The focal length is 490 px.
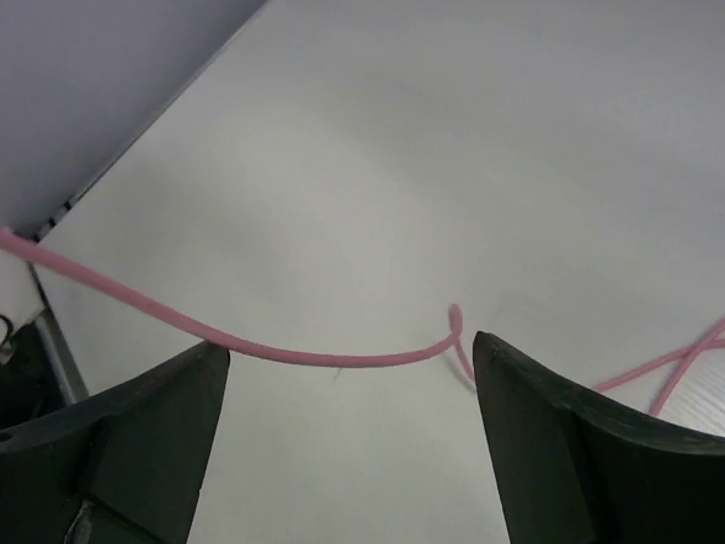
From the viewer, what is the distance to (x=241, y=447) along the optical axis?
354 mm

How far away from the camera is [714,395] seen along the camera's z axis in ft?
0.81

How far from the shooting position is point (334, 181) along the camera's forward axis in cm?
42.7

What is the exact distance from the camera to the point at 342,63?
1.610 ft

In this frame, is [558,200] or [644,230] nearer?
[644,230]

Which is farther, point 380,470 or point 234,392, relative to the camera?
point 234,392

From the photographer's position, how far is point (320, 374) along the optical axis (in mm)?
352

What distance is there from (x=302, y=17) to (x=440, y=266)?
0.37 m

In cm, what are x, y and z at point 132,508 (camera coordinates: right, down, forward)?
(-4.2, 4.4, 8.8)

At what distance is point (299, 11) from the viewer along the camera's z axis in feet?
1.85

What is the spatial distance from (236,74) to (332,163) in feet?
0.71

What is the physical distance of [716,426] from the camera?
24.3 centimetres

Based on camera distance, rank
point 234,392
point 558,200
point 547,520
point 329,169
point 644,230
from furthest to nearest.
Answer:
point 329,169 → point 234,392 → point 558,200 → point 644,230 → point 547,520

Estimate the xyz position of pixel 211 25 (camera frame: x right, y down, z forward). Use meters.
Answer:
(-0.197, -0.321, 0.636)

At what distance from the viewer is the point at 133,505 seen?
0.291ft

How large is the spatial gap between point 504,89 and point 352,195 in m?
0.15

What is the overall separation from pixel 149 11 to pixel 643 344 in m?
0.63

